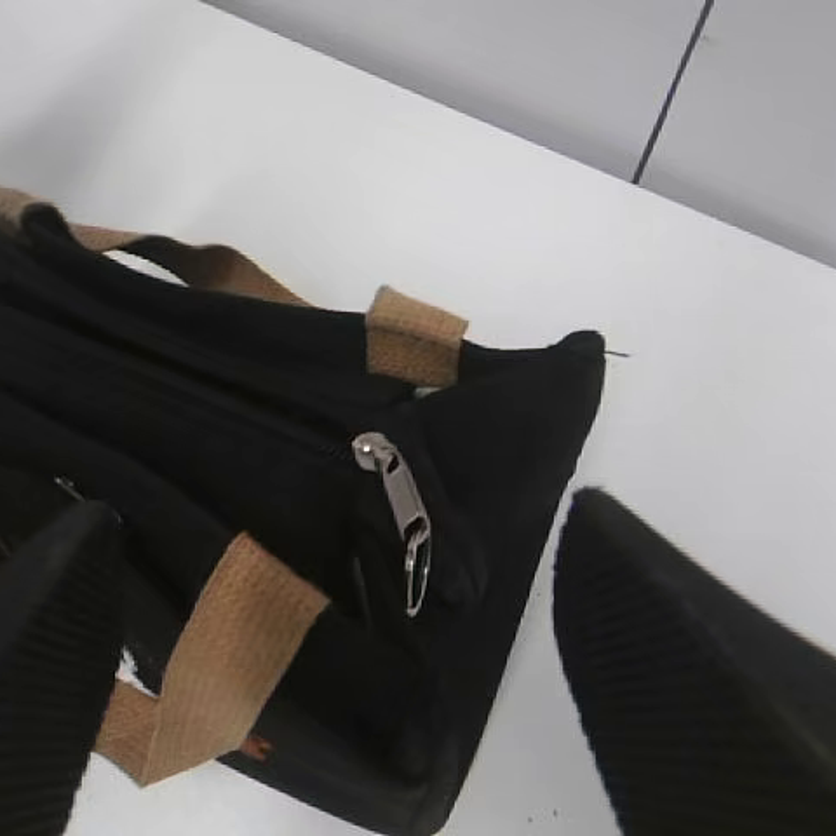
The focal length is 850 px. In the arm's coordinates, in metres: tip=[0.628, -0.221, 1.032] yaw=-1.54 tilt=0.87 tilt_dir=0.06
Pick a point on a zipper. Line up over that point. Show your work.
Zipper: at (404, 505)
Where the gripper would land: (357, 716)
Error right in the picture ≈ 0.013 m
Error up in the picture ≈ 0.032 m
Picture right, in the arm's axes = (cos(yaw), sin(yaw)) = (cos(-1.54), sin(-1.54)) = (0.031, -1.000)
Picture up, in the arm's axes = (-sin(yaw), cos(yaw)) = (1.000, 0.031)
Move = error right * picture right + error up * picture up = 0.013 * (0.031, -1.000) + 0.032 * (1.000, 0.031) = (0.032, -0.012) m
New position = tip + move = (0.628, -0.221) + (0.032, -0.012) = (0.660, -0.233) m
Distance to move = sqrt(0.032^2 + (-0.012)^2) = 0.034 m
Already lined up (within 0.02 m)? 0.034 >= 0.02, so no
